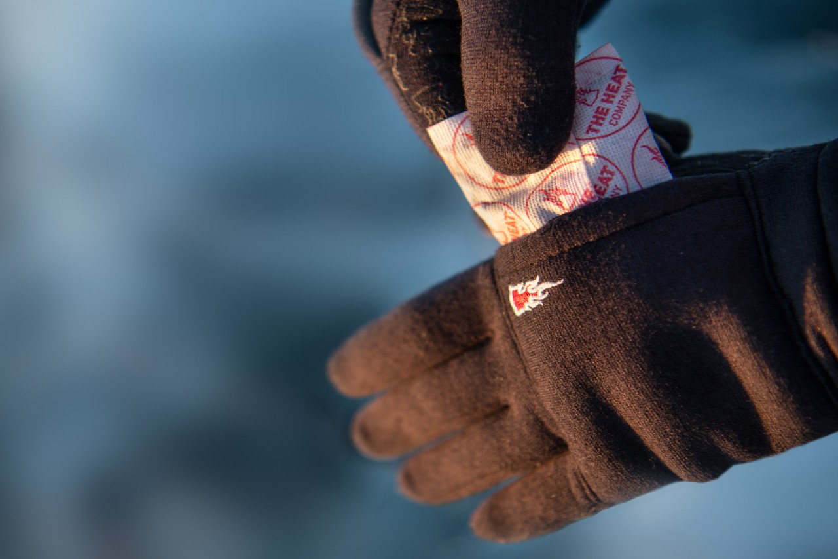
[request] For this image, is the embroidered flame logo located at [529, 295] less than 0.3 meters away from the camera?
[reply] Yes.
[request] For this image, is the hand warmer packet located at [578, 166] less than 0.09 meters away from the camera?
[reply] No.
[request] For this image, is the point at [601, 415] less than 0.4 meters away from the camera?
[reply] Yes.
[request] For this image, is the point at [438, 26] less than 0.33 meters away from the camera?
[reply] Yes.
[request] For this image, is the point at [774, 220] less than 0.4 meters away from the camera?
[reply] Yes.
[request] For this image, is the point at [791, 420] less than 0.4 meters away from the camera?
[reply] Yes.
